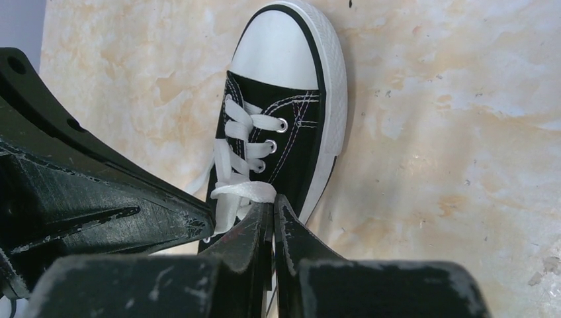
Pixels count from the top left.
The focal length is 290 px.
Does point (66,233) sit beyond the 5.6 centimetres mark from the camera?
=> yes
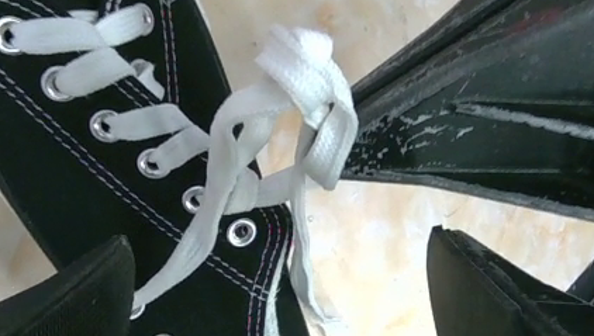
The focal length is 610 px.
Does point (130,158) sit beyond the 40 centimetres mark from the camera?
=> no
